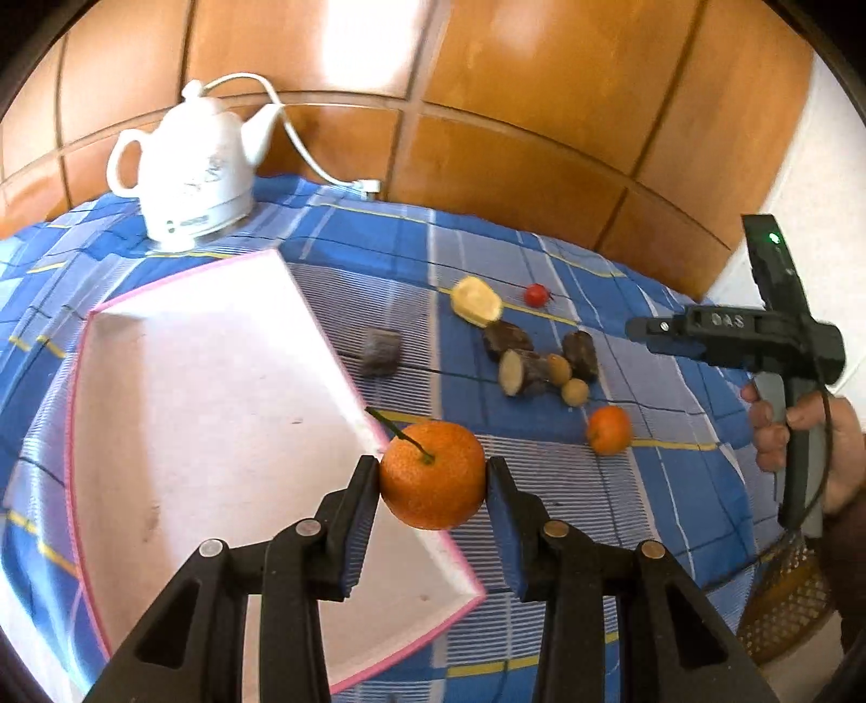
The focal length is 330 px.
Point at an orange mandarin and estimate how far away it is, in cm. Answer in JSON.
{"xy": [432, 475], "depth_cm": 9.8}
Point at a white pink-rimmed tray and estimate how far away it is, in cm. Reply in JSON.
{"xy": [217, 411], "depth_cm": 17.7}
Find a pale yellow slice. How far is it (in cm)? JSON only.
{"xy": [477, 302], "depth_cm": 28.5}
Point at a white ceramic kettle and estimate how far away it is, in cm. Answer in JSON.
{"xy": [190, 168], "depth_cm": 22.0}
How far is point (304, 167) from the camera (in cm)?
41.1
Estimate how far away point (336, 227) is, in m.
0.35
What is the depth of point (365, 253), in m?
0.33
